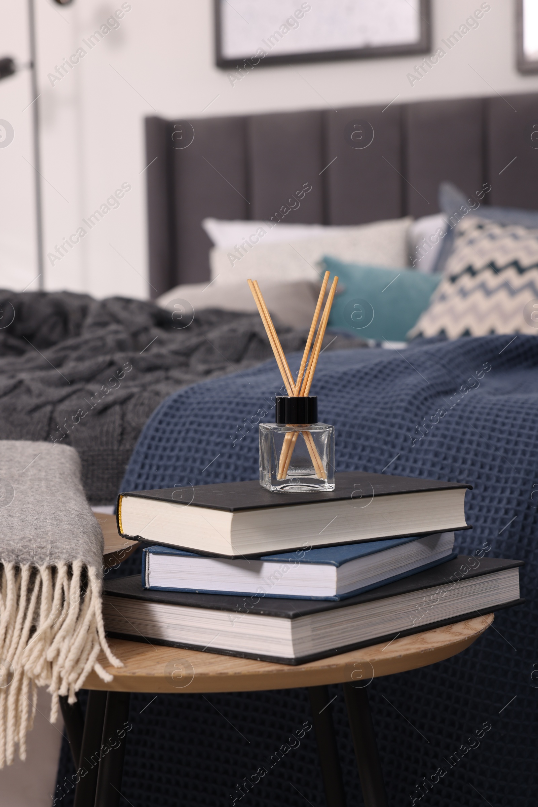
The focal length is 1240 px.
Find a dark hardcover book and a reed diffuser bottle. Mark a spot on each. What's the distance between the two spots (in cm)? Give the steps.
Dark hardcover book: at (310, 617), depth ≈ 78.7 cm
Reed diffuser bottle: at (297, 412), depth ≈ 88.2 cm
Difference in the image plane ≈ 12.9 cm
Depth difference = 88.2 − 78.7 = 9.5 cm
Straight-line distance = √(difference in the image plane² + depth difference²) = √(12.9² + 9.5²) = 16.0 cm
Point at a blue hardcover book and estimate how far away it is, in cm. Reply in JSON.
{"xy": [297, 569], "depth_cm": 80.9}
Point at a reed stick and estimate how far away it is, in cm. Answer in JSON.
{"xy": [298, 385], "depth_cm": 88.8}
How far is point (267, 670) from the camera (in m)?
0.763
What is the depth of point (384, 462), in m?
1.158
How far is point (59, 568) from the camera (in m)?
0.792
